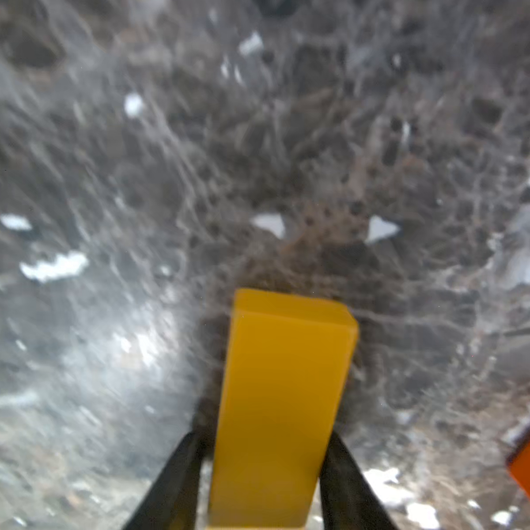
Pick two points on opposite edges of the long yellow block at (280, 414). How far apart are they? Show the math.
Actual size ≈ 2.8 cm
Edge pixels: (220, 406), (333, 421)
Size in pixels = √((333 - 220)² + (421 - 406)²) = 114 px
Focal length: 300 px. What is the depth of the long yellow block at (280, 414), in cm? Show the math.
Depth = focal length × actual size / size in pixels = 300 × 2.8 / 114 = 7.4 cm
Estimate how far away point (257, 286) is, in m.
0.08
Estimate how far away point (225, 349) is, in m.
0.08
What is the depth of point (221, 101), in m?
0.07
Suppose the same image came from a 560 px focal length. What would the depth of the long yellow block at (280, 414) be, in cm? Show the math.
Depth = focal length × actual size / size in pixels = 560 × 2.8 / 114 = 13.8 cm
